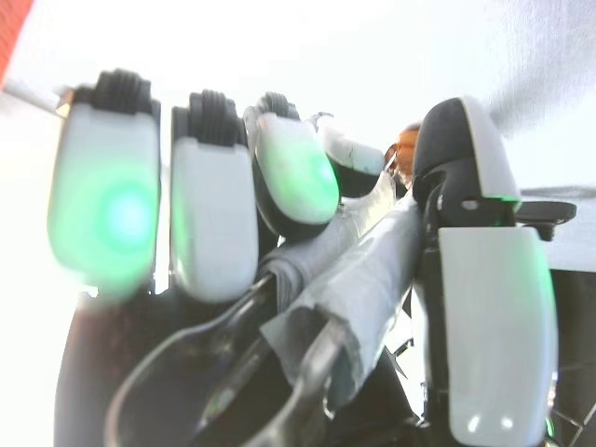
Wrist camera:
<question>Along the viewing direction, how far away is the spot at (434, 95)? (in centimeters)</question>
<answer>17.5 cm</answer>
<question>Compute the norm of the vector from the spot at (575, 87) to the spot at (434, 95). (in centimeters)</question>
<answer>7.0 cm</answer>
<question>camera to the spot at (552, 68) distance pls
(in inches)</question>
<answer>5.5 in</answer>
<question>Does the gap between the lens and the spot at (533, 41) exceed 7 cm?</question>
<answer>Yes</answer>
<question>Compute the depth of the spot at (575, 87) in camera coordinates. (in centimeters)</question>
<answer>14.8 cm</answer>
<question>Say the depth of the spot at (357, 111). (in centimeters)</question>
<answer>20.2 cm</answer>
